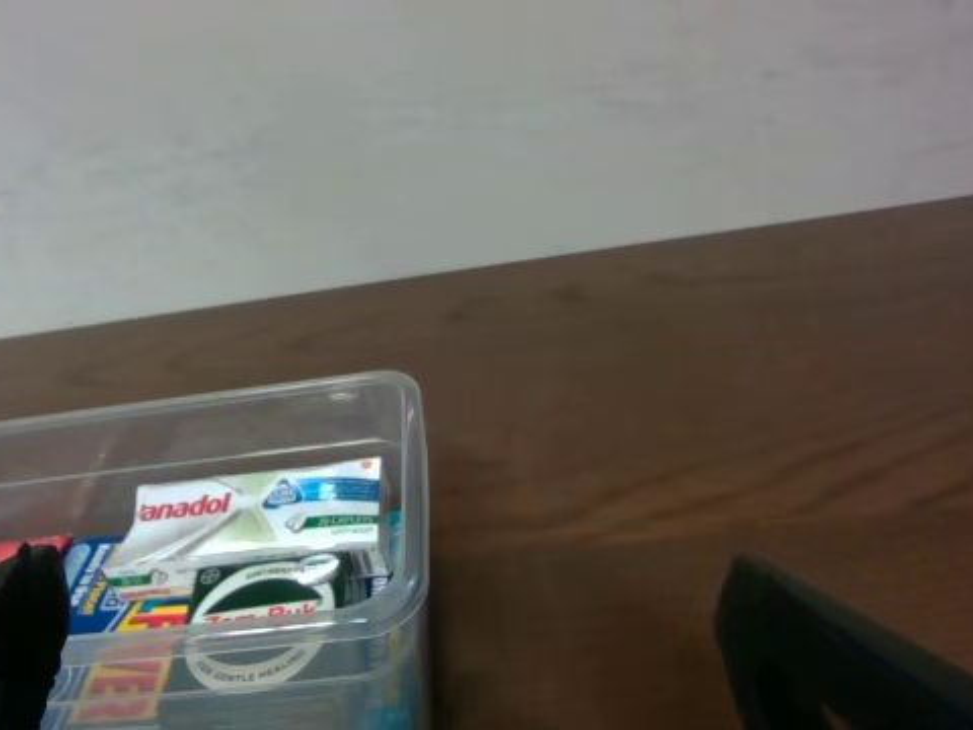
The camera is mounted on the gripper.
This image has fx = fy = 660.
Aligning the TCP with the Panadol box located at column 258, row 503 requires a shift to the left.
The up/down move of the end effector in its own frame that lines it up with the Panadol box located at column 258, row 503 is 101 millimeters down.
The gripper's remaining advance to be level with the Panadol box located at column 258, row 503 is 158 millimeters.
